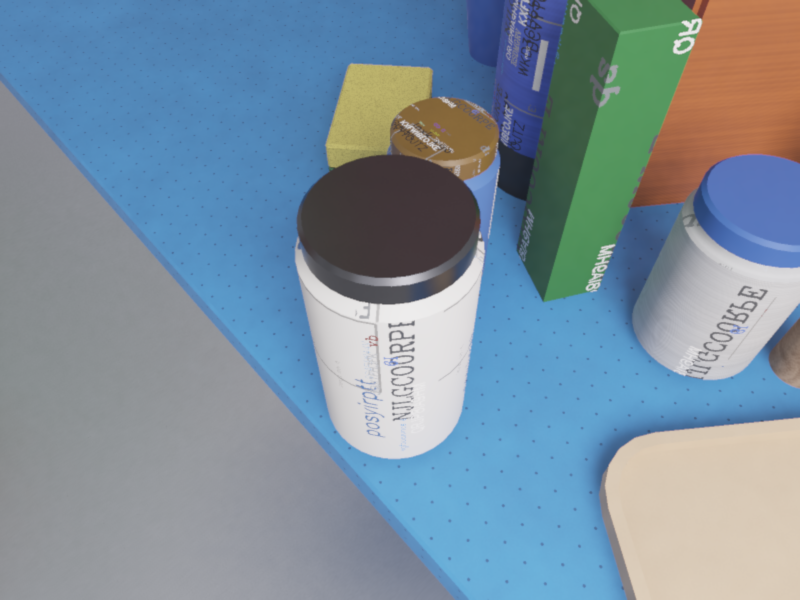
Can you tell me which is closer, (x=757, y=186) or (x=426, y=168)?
(x=426, y=168)

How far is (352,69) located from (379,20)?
0.135 meters

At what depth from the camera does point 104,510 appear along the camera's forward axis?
124.5 centimetres

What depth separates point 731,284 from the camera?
0.973 ft

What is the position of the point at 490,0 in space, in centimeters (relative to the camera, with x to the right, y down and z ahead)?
(7.5, -24.7, 51.1)

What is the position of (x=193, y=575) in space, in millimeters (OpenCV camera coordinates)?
(-390, 520, 1168)

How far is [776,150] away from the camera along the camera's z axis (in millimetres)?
424

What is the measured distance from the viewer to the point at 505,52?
15.46 inches

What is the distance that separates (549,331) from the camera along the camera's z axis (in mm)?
386

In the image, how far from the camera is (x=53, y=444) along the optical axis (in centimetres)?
133.3

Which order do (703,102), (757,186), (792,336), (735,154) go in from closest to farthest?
(757,186) → (792,336) → (703,102) → (735,154)

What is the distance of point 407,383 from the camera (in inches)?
10.54

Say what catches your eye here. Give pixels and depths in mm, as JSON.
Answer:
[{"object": "box", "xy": [599, 134], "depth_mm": 295}]

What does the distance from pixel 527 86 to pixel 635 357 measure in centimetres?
18.1

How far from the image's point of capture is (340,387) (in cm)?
28.6

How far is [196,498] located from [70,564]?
0.821ft

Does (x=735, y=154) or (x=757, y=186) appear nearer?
(x=757, y=186)

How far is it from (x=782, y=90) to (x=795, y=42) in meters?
0.034
